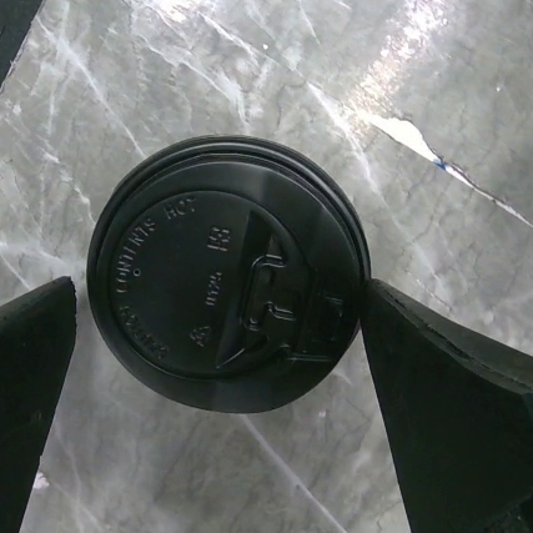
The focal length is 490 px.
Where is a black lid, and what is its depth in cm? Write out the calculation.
Position in the image: (229, 257)
Opposite edges: (198, 406), (256, 138)
Size in pixels = sqrt((256 - 198)**2 + (406 - 138)**2) = 274 px
Physical size ~ 8.4 cm
Distance = focal length * physical size / size in pixels = 490 * 8.4 / 274 = 15.0 cm
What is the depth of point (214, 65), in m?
0.15
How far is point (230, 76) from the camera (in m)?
0.15
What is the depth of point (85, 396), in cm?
17.4
